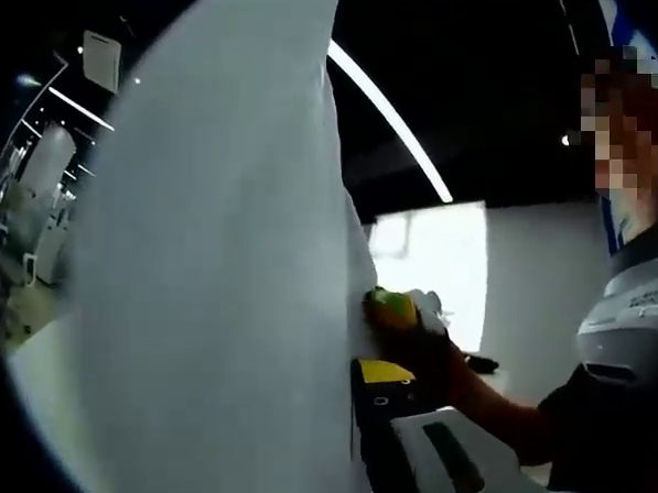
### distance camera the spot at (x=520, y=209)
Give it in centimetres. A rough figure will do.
208 cm.

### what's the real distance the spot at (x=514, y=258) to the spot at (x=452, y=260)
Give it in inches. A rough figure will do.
31 in.

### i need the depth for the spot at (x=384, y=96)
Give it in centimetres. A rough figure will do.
147 cm.

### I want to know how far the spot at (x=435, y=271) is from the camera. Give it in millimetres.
2610 mm.

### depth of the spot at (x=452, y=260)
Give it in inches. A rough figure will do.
99 in.

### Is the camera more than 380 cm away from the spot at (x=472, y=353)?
Nope.

